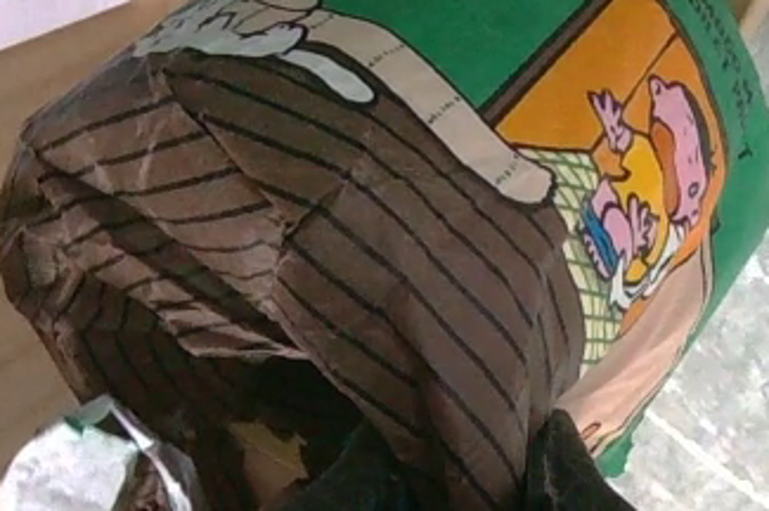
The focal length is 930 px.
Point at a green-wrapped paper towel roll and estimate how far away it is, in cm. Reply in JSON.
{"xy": [427, 180], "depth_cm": 10.6}
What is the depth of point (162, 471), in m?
0.14
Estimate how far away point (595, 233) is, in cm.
12.2
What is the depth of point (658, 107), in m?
0.14
